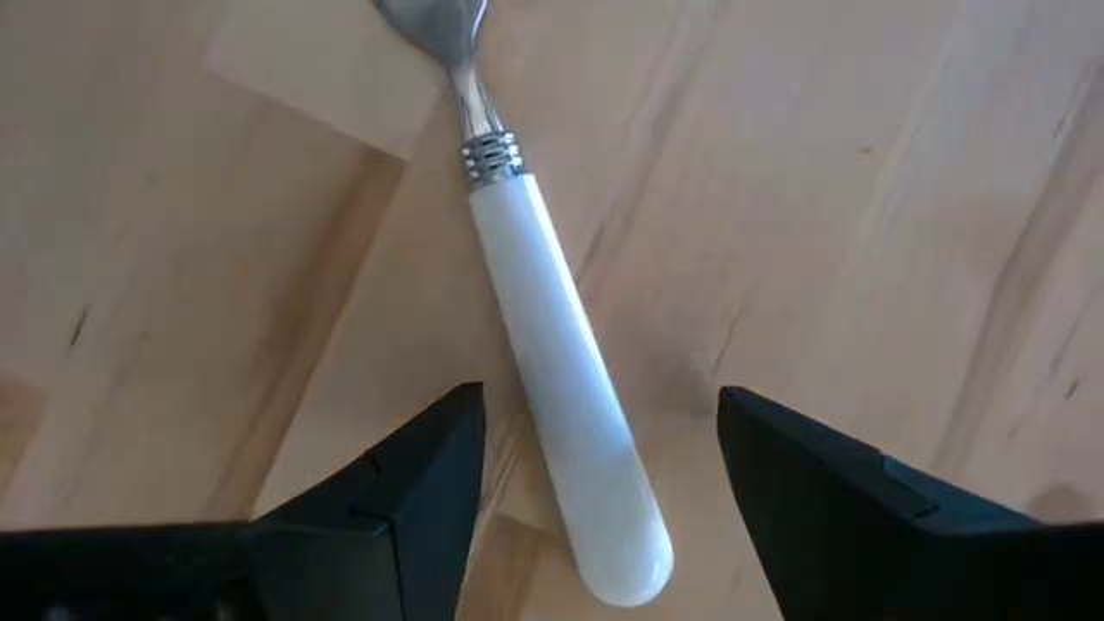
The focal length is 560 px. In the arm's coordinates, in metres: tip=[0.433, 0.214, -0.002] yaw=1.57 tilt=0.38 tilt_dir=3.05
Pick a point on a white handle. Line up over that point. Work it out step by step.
White handle: at (599, 480)
Spot straight below the gripper: (615, 405)
Offset right in the picture ≈ -0.004 m
Offset up in the picture ≈ -0.013 m
Picture right, in the arm's axes = (cos(yaw), sin(yaw)) = (cos(1.57), sin(1.57)) = (0.001, 1.000)
Picture up, in the arm's axes = (-sin(yaw), cos(yaw)) = (-1.000, 0.001)
Move = offset right × picture right + offset up × picture up = -0.004 × (0.001, 1.000) + (-0.013) × (-1.000, 0.001) = (0.013, -0.004) m
Goal = tip + move = (0.433, 0.214) + (0.013, -0.004) = (0.446, 0.210) m
Distance to move = √(0.013² + (-0.004)²) = 0.014 m
Lined up before moving (within 0.02 m)? 0.014 < 0.02, so yes
